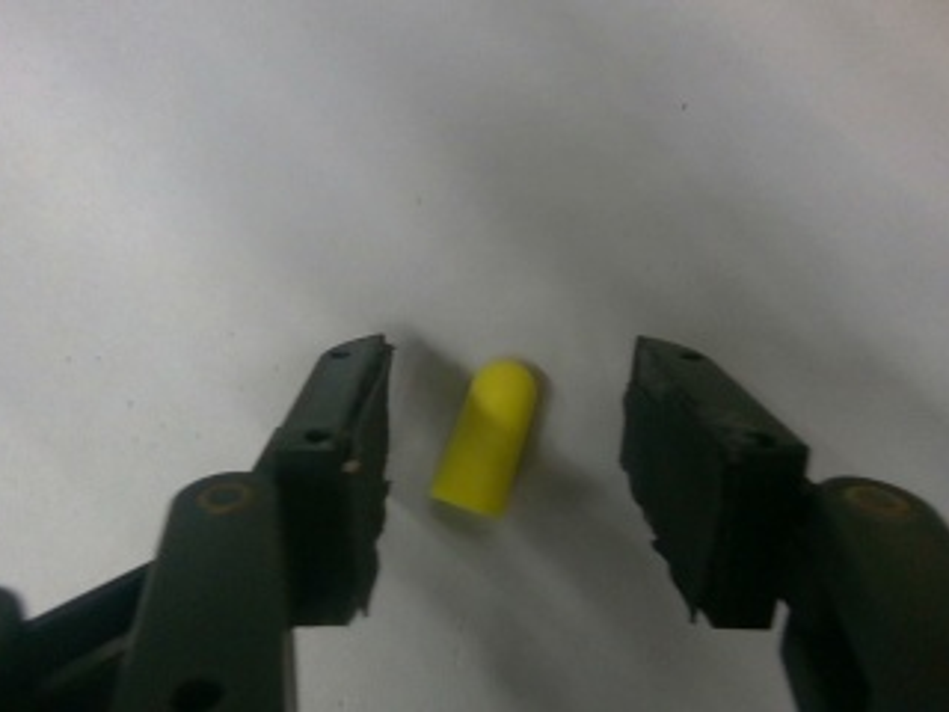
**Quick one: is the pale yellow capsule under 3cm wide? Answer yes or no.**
Yes

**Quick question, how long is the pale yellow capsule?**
Estimated 2.4cm.

